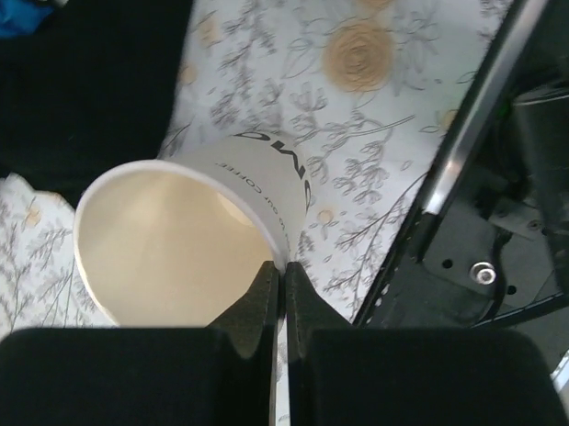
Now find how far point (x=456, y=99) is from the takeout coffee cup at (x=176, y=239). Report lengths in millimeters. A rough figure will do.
170 millimetres
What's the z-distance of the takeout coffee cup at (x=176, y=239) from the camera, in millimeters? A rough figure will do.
189 millimetres
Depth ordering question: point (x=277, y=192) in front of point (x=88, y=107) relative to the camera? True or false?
true
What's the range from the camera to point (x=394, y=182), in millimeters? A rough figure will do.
238 millimetres
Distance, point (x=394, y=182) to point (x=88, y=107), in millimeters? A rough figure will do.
185 millimetres
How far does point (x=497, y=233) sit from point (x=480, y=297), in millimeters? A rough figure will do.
43 millimetres
